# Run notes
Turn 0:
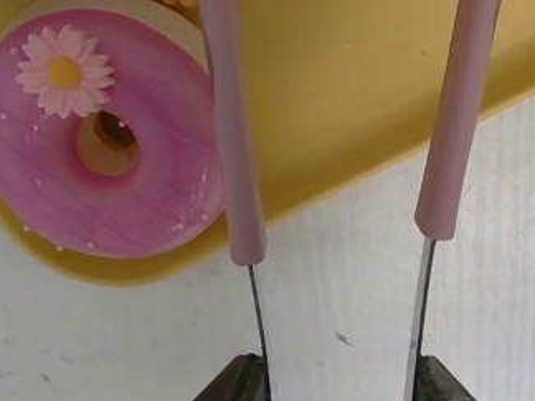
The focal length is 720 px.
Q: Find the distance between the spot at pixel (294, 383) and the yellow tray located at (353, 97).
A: A straight line from the spot at pixel (294, 383) to the yellow tray located at (353, 97) would be 4.2 inches long.
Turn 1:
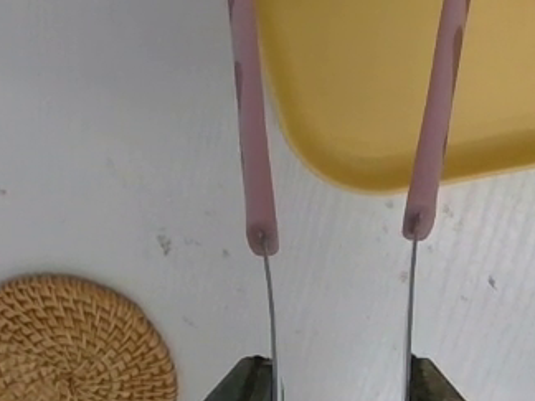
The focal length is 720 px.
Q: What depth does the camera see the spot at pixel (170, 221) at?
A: The spot at pixel (170, 221) is at a depth of 11.6 inches.
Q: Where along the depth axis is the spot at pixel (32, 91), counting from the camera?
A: Relative to the camera, the spot at pixel (32, 91) sits at a depth of 11.0 inches.
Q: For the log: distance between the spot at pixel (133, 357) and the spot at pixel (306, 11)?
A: The spot at pixel (133, 357) and the spot at pixel (306, 11) sit about 6.7 inches from each other.
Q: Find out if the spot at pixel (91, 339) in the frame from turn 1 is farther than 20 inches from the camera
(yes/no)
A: No.
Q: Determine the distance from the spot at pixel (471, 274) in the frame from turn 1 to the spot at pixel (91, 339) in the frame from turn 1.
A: The 3D distance between the spot at pixel (471, 274) in the frame from turn 1 and the spot at pixel (91, 339) in the frame from turn 1 comes to 6.6 inches.
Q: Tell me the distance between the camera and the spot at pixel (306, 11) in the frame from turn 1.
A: The spot at pixel (306, 11) in the frame from turn 1 sits 9.7 inches from the camera.
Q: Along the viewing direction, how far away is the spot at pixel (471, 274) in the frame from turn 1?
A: The camera sees the spot at pixel (471, 274) in the frame from turn 1 at a depth of 11.0 inches.
